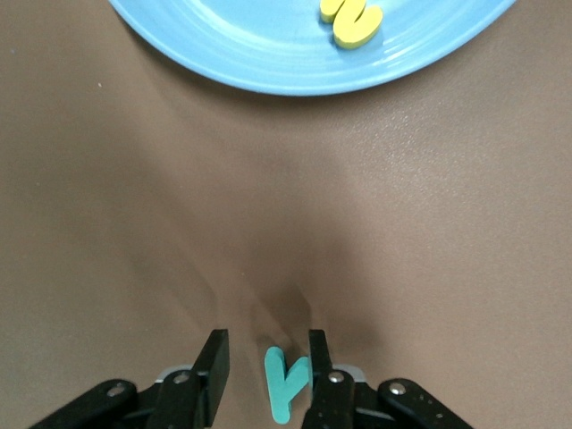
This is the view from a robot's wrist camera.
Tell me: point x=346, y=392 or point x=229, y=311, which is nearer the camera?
point x=346, y=392
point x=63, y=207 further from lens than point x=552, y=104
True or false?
true
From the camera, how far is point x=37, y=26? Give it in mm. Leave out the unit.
165
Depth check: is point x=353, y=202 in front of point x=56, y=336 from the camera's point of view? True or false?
true
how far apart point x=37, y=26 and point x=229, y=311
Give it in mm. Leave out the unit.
165
